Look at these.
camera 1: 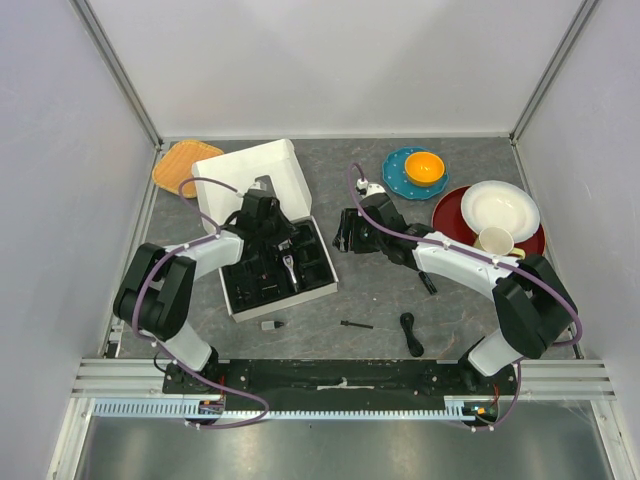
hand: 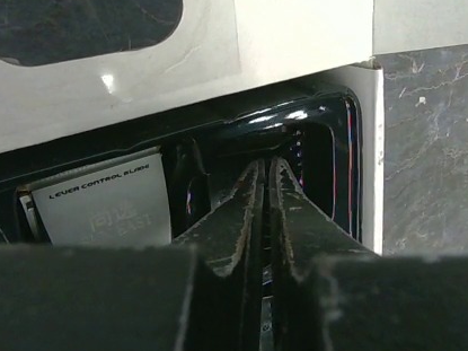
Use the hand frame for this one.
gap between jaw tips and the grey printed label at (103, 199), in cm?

Something like 5.2 centimetres.

